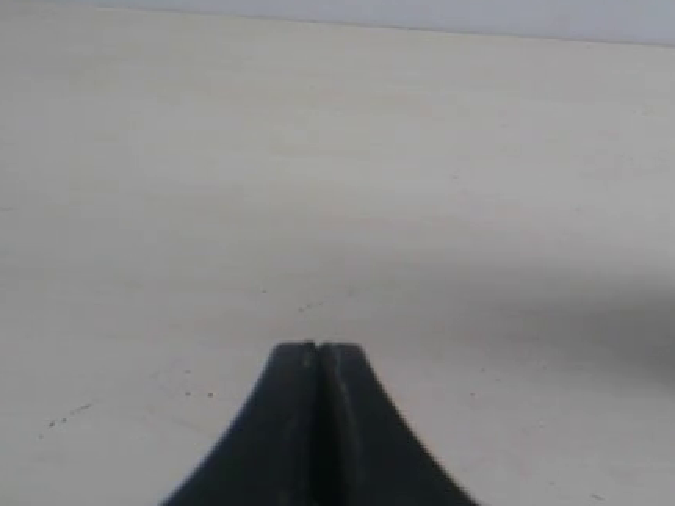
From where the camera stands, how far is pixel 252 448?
0.282 feet

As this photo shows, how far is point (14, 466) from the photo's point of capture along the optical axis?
0.27m

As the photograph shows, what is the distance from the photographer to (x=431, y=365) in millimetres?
326

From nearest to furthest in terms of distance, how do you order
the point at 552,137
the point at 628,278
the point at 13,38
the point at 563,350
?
the point at 563,350
the point at 628,278
the point at 552,137
the point at 13,38

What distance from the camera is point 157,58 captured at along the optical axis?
52.0cm

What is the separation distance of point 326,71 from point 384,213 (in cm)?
16.7

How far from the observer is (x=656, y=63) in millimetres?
585

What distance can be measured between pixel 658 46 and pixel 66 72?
44.3 centimetres

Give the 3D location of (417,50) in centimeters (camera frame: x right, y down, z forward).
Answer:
(6.0, -15.1, 56.8)

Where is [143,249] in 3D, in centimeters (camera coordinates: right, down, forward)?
(-9.3, -0.2, 36.6)

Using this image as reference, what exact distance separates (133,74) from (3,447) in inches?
11.46

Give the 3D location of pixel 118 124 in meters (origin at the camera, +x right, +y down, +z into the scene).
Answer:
(-0.130, -0.076, 0.450)

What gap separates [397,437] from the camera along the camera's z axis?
0.09 m

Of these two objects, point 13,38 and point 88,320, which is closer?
point 88,320

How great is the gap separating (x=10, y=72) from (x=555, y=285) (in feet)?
1.18

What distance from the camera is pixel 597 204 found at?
0.43 meters

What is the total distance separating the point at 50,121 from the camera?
446 mm

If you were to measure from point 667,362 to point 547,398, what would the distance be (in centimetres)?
6.2

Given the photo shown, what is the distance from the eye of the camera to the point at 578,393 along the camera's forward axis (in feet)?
1.06

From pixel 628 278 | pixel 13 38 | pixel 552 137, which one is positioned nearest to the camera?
pixel 628 278

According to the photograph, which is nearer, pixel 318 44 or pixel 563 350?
pixel 563 350

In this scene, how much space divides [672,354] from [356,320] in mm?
137

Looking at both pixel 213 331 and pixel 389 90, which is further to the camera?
pixel 389 90
